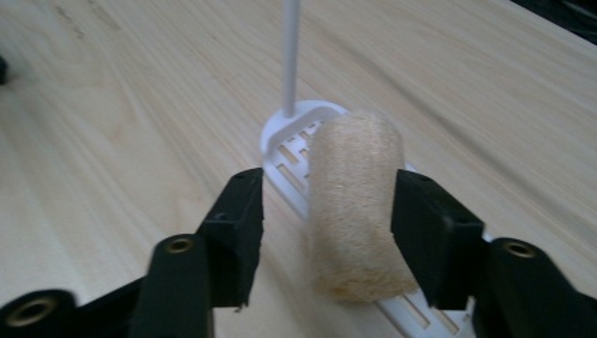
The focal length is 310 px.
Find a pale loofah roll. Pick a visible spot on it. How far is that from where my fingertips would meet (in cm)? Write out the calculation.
Where the fingertips would meet: pixel (322, 186), depth ≈ 11.2 cm
Pale loofah roll: pixel (361, 272), depth ≈ 13.1 cm
Ahead = object depth − fingertip depth = 13.1 − 11.2 = 1.9 cm
Right of the fingertips ≈ 1.8 cm
Down from the fingertips ≈ 3.8 cm
Straight-line distance = √(ahead² + right² + down²) = √(1.9² + 1.8² + 3.8²) = 4.6 cm
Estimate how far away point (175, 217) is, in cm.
17.4
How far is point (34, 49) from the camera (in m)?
0.235
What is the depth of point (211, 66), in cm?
23.4
